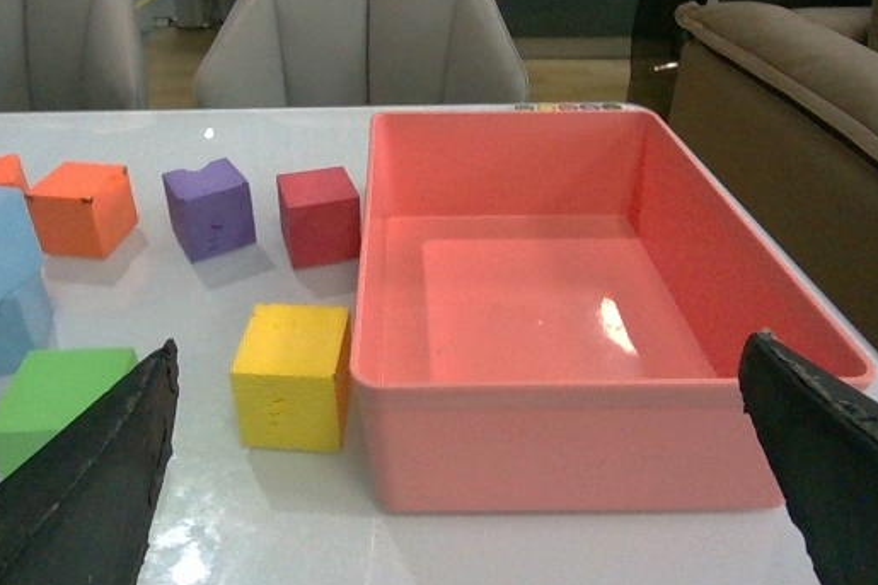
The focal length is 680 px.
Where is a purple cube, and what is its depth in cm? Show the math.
Location: (210, 205)
Opposite edges: (201, 169), (222, 253)
Apparent size = √((222 - 201)² + (253 - 169)²) = 87 px
True size ≈ 7.5 cm
Distance from the camera = focal length × true size / apparent size = 680 × 7.5 / 87 = 58.6 cm
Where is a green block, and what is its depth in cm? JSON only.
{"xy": [55, 384], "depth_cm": 37.0}
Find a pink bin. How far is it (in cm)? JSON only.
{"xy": [566, 285], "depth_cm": 54.2}
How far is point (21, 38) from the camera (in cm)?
106.9
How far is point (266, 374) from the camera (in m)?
0.375
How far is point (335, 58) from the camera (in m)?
1.066
